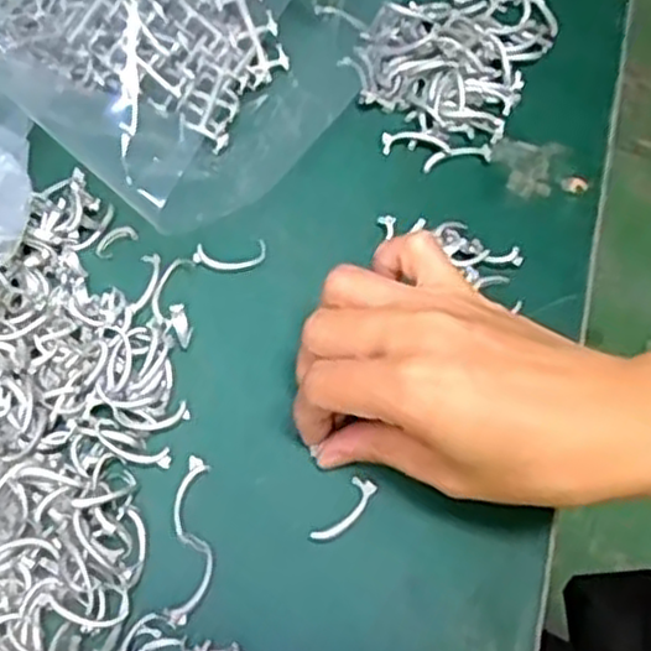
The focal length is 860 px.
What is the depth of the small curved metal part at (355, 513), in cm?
32.1
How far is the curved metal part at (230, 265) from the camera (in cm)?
36.9
